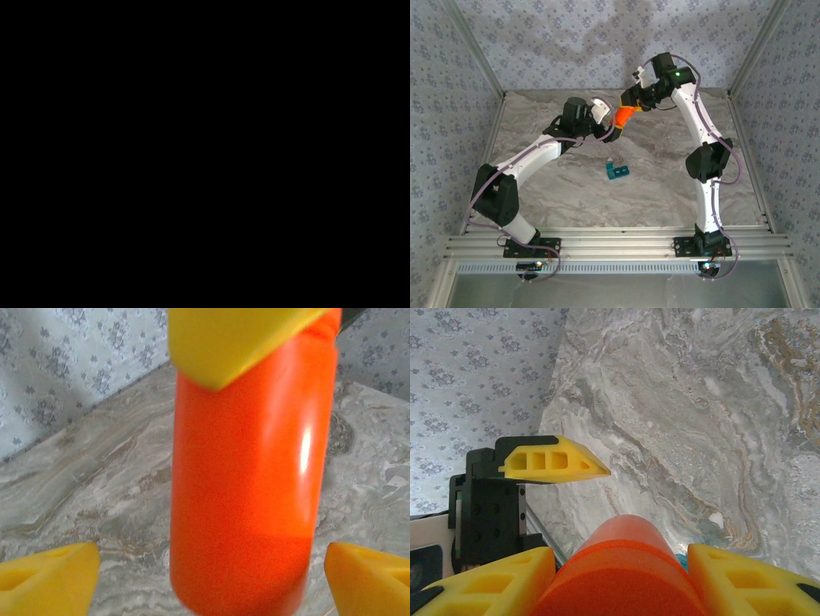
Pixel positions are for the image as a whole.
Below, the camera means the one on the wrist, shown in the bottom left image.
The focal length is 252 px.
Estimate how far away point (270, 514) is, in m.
0.072
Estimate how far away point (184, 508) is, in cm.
8.2
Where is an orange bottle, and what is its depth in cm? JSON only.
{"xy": [246, 468], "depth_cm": 6.9}
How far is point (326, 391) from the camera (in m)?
0.071
